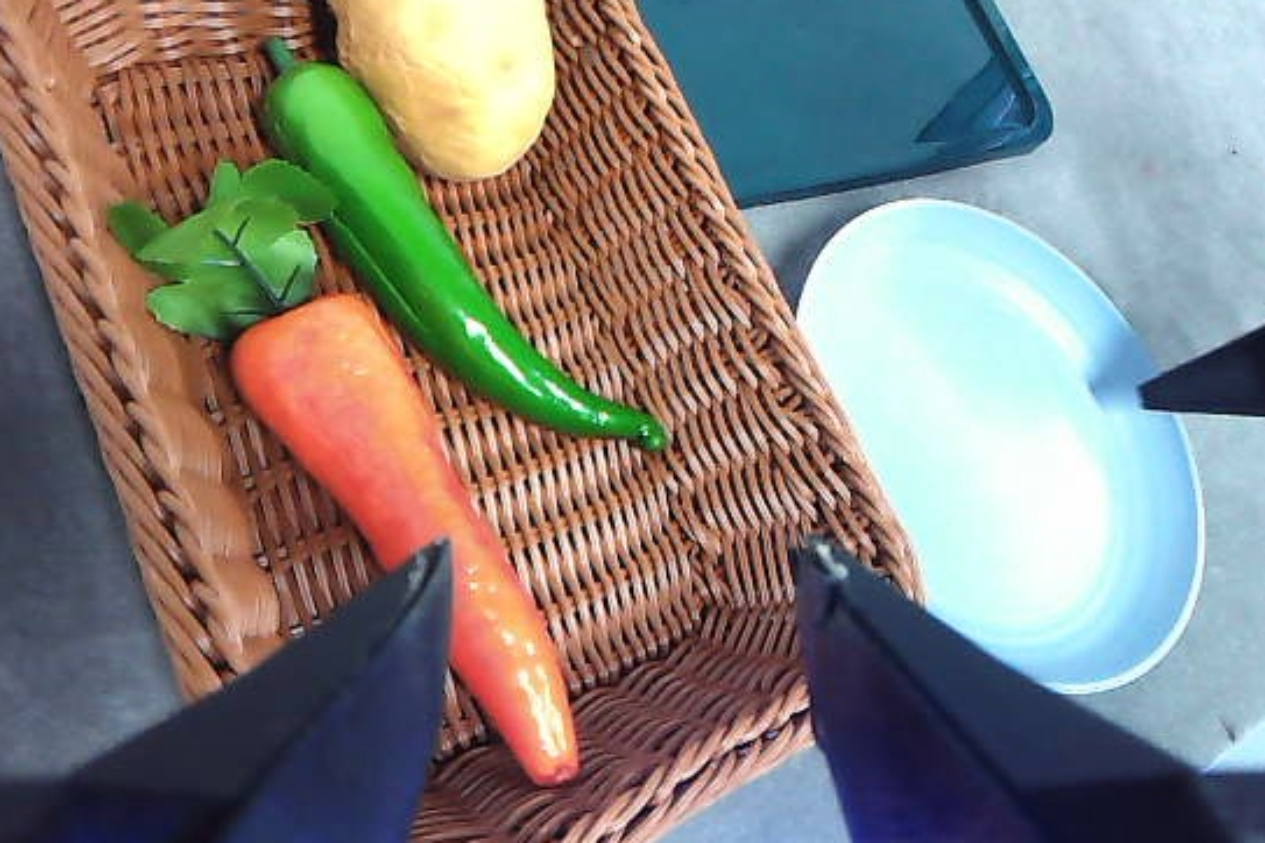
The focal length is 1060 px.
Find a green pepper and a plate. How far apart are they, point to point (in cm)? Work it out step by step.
Green pepper: pixel (322, 119), depth ~ 31.3 cm
Plate: pixel (986, 371), depth ~ 44.9 cm
Gap across the image ~ 25.4 cm
Depth gap = 44.9 - 31.3 = 13.6 cm
Straight-line distance = sqrt(gap across the image**2 + depth gap**2) = sqrt(25.4**2 + 13.6**2) = 28.8 cm
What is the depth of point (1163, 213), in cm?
56.0
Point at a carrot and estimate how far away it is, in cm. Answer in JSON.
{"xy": [322, 376], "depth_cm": 27.0}
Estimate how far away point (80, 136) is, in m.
0.28
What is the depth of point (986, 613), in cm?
39.7
